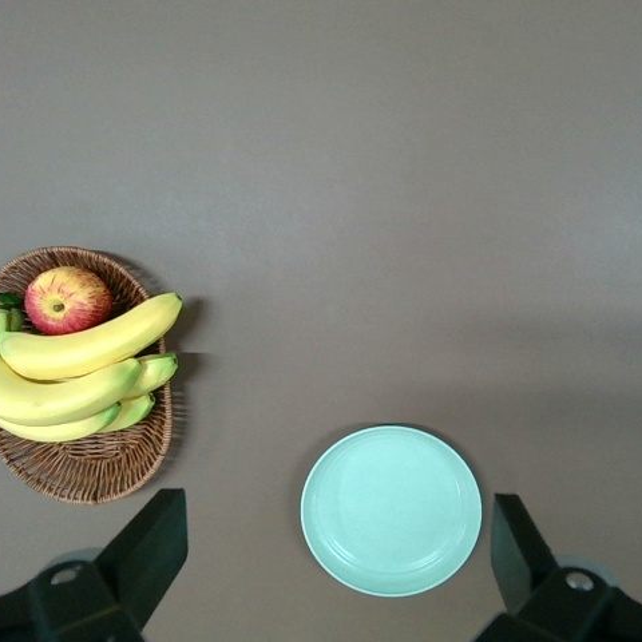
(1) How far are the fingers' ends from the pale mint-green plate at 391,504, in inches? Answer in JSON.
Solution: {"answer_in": 17.7}
